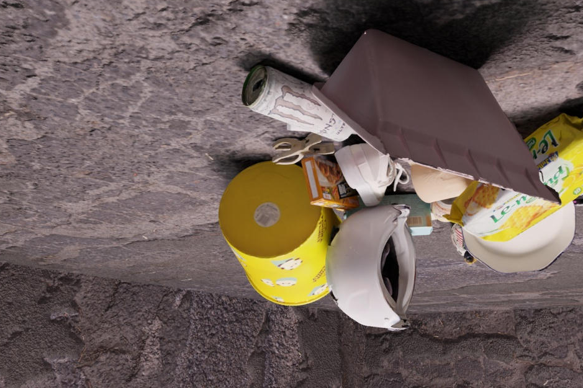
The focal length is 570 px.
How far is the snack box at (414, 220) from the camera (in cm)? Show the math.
Endpoints: (346, 211), (432, 231)
Real span ≈ 18.0 cm
Span in the image = √((432 - 346)² + (231 - 211)²) = 88 px
Depth = focal length × real span / span in the image = 570 × 18.0 / 88 = 116.6 cm
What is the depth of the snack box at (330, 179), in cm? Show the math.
Endpoints: (320, 155), (334, 208)
Real span ≈ 9.4 cm
Span in the image = √((334 - 320)² + (208 - 155)²) = 55 px
Depth = focal length × real span / span in the image = 570 × 9.4 / 55 = 97.4 cm
